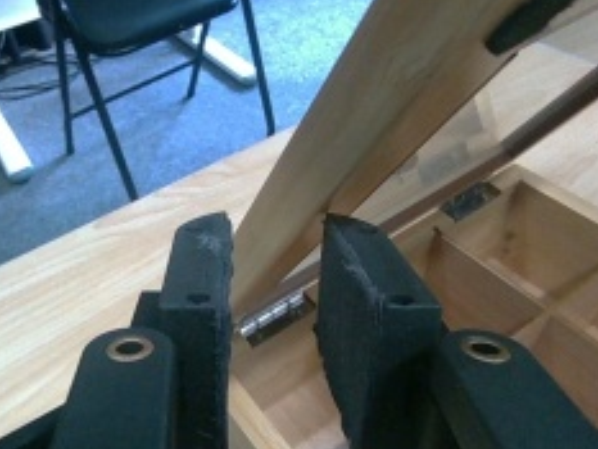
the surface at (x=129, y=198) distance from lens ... 1363 millimetres
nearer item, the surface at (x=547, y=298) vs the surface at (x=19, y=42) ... The surface at (x=547, y=298)
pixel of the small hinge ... (x=273, y=316)
